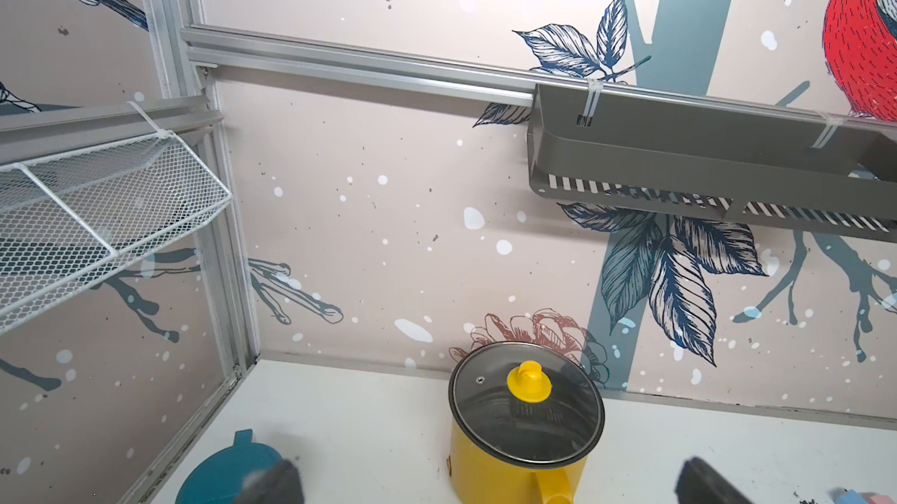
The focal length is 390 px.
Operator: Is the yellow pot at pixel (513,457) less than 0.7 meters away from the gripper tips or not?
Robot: Yes.
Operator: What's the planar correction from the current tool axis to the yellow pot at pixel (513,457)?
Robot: Right: 0.025 meters; down: 0.230 meters.
